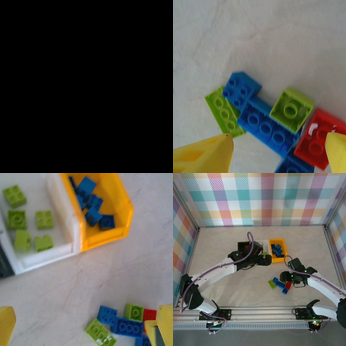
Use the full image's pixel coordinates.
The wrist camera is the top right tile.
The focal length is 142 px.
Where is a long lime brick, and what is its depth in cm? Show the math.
Position in the image: (224, 113)
Edge pixels: (214, 91), (238, 135)
Apparent size = sqrt((238 - 214)^2 + (135 - 91)^2) = 50 px
Actual size ≈ 6.3 cm
Distance from the camera = focal length * actual size / apparent size = 142 * 6.3 / 50 = 17.9 cm
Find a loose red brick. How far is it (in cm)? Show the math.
Position in the image: (319, 138)
Edge pixels: (310, 163), (335, 117)
Apparent size = sqrt((335 - 310)^2 + (163 - 117)^2) = 52 px
Actual size ≈ 5.1 cm
Distance from the camera = focal length * actual size / apparent size = 142 * 5.1 / 52 = 13.9 cm
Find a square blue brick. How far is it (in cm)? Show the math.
Position in the image: (240, 88)
Edge pixels: (230, 102), (250, 77)
Apparent size = sqrt((250 - 230)^2 + (102 - 77)^2) = 32 px
Actual size ≈ 3.6 cm
Distance from the camera = focal length * actual size / apparent size = 142 * 3.6 / 32 = 16.0 cm
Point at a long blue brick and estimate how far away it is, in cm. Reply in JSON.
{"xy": [265, 127], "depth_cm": 15.0}
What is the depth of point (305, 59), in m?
0.142
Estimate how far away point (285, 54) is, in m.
0.147
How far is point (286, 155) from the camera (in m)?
0.142
